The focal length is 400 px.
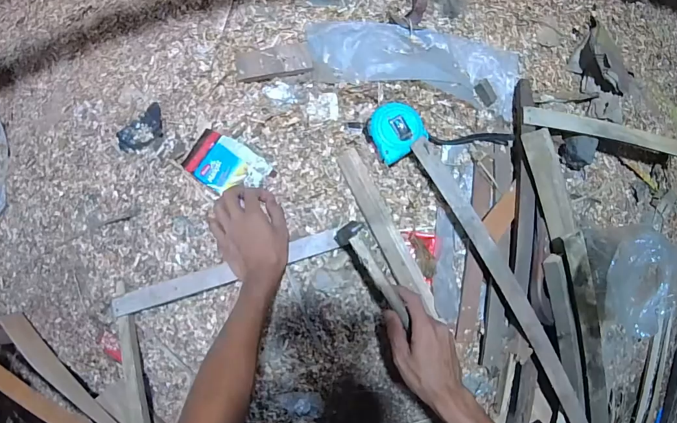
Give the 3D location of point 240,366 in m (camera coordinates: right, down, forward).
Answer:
(-0.087, 0.137, 0.328)

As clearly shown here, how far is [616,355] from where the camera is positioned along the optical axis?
0.55 meters

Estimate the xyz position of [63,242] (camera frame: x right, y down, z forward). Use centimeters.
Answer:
(-42.3, 4.3, 50.8)

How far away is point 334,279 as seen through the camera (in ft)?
1.79

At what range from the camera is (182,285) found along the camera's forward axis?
0.50 metres

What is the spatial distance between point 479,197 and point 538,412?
1.218 feet

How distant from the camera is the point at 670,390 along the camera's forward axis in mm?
550

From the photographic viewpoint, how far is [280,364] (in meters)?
0.53

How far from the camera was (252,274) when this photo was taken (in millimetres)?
468

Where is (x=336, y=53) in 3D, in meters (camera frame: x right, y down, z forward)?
(-0.003, -0.238, 0.568)

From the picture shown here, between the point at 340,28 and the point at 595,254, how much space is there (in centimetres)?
50.7

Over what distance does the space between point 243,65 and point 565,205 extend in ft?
1.65

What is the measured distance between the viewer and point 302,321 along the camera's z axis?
1.754 feet

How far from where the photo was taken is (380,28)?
0.56m

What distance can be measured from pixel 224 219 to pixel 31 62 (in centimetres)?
48.8

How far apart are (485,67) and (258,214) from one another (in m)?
0.42

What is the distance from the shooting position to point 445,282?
1.812 ft

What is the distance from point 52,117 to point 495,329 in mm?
764
